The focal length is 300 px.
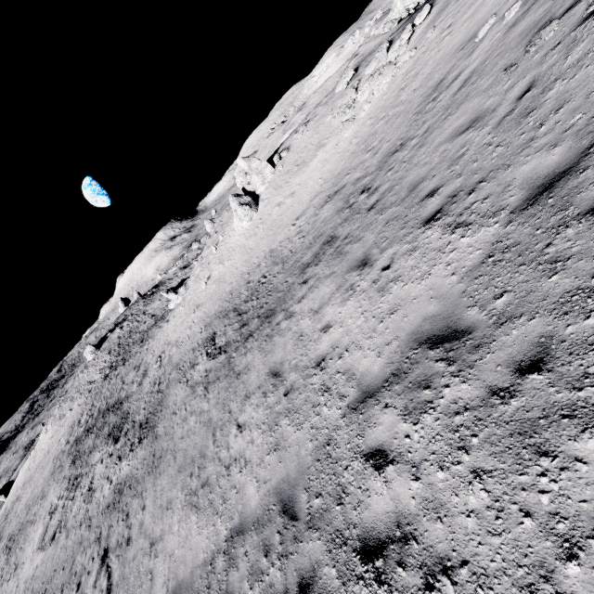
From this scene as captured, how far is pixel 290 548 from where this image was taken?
191 inches

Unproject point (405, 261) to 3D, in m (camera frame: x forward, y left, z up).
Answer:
(6.39, -2.33, 0.77)

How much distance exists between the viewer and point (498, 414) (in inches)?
121

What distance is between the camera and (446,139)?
25.9 ft

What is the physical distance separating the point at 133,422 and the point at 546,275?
24.8 m

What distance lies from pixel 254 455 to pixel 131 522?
8.62 metres

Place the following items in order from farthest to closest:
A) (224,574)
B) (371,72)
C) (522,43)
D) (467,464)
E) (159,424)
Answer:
1. (371,72)
2. (159,424)
3. (522,43)
4. (224,574)
5. (467,464)

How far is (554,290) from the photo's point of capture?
10.6 ft

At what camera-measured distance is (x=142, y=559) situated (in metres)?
9.45

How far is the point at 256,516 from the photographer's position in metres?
6.19

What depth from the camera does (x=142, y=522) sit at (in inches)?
439

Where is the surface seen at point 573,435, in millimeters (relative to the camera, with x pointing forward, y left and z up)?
(2445, -2273, -1142)

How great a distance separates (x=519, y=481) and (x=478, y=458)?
42cm

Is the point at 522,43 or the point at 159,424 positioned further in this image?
the point at 159,424

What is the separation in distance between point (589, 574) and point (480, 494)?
87 cm

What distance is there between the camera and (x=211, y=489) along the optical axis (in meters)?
8.53

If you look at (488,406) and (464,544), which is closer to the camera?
(464,544)

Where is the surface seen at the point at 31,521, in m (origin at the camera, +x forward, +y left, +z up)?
(25.50, 22.83, -19.24)

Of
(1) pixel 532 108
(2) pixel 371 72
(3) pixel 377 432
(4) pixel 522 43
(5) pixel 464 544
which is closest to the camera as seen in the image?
(5) pixel 464 544

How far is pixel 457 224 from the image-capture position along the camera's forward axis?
216 inches

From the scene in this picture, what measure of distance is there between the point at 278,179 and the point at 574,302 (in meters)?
24.0

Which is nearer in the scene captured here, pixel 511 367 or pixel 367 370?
pixel 511 367

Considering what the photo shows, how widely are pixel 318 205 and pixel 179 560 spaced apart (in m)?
15.4
